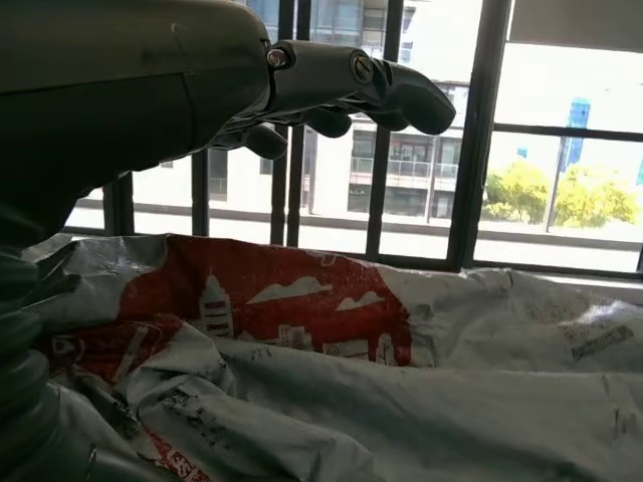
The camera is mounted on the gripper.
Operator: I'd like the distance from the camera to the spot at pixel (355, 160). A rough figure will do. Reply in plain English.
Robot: The z-distance from the camera to the spot at pixel (355, 160) is 177 centimetres.
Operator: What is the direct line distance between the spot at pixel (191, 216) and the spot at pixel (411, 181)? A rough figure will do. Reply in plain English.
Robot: In the real scene, the spot at pixel (191, 216) and the spot at pixel (411, 181) are separated by 96 centimetres, point to point.
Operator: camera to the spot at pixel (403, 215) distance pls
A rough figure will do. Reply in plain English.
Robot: From where the picture was taken, the spot at pixel (403, 215) is about 177 centimetres away.
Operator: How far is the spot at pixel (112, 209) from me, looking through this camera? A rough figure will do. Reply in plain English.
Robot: The spot at pixel (112, 209) appears at a camera distance of 184 centimetres.
